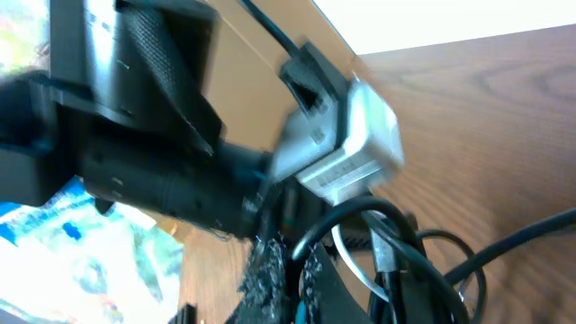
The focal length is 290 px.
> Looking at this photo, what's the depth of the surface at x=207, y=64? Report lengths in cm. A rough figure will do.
15
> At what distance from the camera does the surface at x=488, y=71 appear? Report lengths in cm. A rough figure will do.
43
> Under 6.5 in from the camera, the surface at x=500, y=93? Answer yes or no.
No
